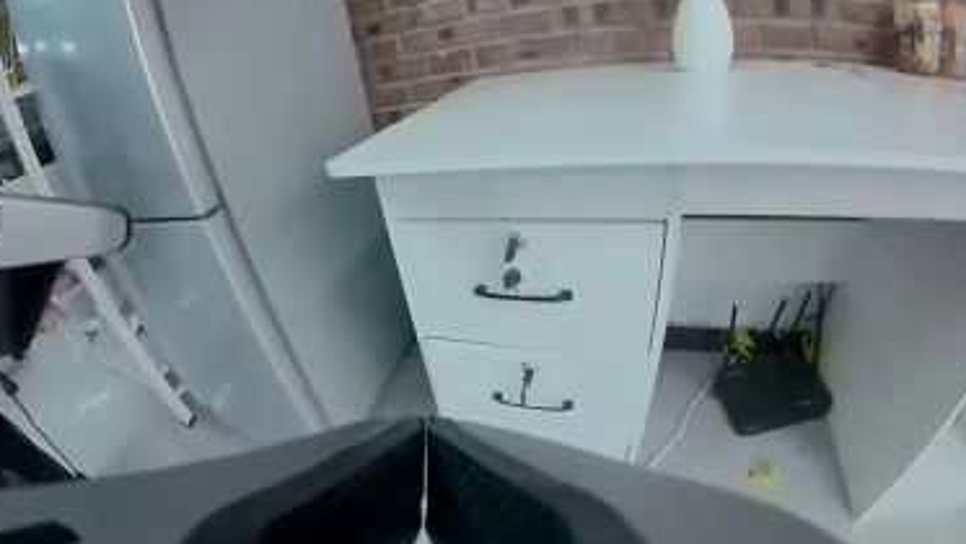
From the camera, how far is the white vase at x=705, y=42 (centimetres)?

53.4 centimeters

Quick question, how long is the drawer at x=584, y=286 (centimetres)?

30.4 centimeters

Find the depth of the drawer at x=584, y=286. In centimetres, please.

41.4 centimeters

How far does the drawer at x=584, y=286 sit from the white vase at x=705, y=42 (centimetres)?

47.7 centimeters

